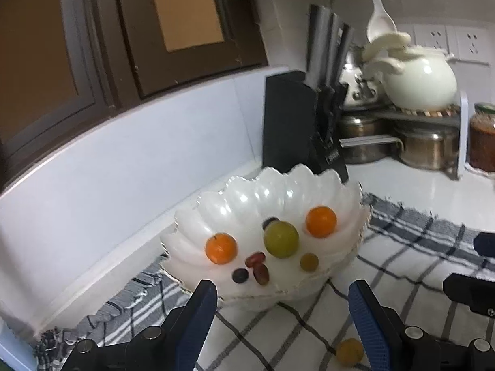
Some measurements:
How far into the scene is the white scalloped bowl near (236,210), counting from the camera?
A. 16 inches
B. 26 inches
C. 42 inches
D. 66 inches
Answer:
A
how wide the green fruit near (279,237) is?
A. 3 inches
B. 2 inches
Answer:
B
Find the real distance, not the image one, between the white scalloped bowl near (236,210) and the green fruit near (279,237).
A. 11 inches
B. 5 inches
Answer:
B
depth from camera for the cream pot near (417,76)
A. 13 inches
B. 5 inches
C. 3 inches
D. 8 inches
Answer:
A
